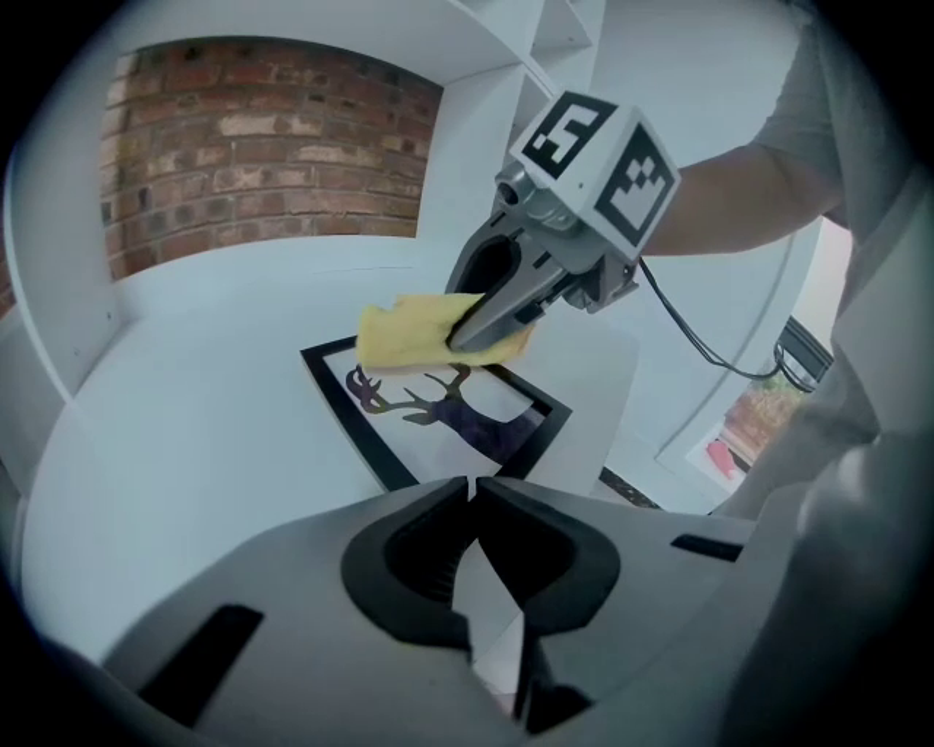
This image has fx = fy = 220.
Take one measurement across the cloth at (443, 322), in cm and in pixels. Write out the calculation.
Real size ≈ 5.6 cm
Opposite edges: (443, 295), (445, 365)
Apparent size = sqrt((445 - 443)^2 + (365 - 295)^2) = 70 px
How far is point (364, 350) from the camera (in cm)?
14.4
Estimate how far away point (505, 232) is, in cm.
15.0
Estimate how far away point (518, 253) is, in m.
0.140
